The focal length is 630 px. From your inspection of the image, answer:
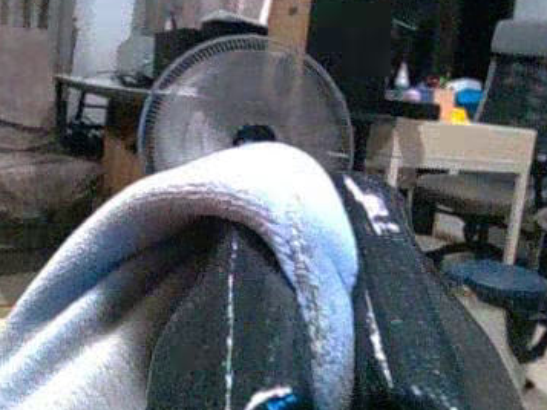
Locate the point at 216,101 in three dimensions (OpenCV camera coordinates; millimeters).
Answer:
(-116, -210, 1257)

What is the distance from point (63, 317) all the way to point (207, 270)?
3.0cm

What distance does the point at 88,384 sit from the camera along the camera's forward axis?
0.287ft

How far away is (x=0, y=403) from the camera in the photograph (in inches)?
3.55

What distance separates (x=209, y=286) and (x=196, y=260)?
0.02 m

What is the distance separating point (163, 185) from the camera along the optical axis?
0.287 feet

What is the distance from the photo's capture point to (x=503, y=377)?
0.07 m

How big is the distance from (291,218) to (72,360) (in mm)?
41

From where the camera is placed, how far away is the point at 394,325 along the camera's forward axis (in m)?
0.07

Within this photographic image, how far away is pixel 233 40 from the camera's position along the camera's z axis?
1295 mm

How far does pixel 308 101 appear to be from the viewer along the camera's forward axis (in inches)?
52.13

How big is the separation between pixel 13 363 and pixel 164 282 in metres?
0.03

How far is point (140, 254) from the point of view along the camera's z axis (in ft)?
0.30

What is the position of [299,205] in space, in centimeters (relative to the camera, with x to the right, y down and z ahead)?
(0.3, 0.0, 7.3)

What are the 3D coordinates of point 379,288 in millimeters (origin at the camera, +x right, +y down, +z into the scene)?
(11, 9, 70)

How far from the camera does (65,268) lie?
9.5cm
